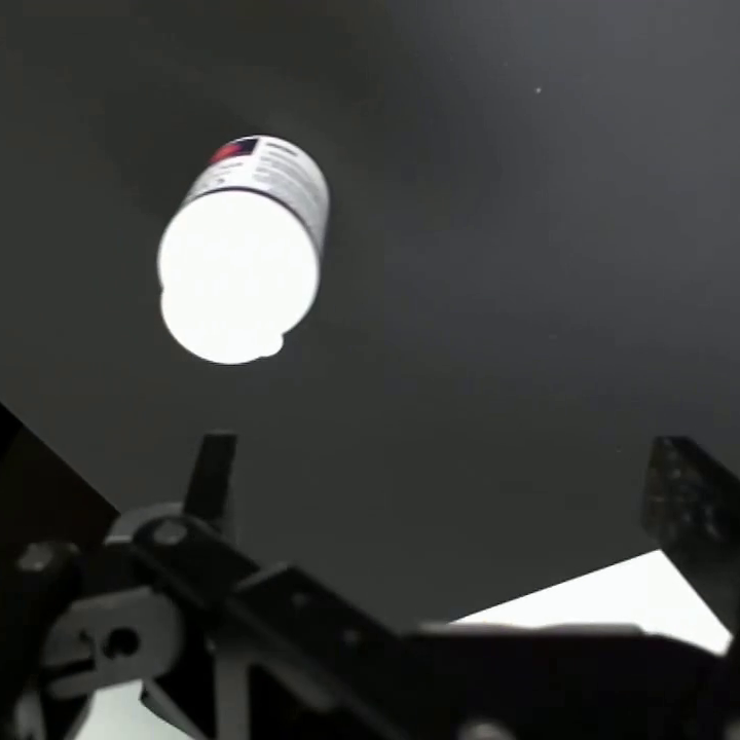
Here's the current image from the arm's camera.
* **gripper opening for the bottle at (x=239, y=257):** 2.2 in.
